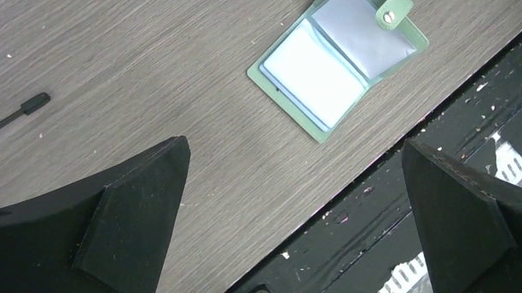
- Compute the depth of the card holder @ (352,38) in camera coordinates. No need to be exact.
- As far as I can tell, the card holder is 14 inches from the camera.
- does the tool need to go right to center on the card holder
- Yes.
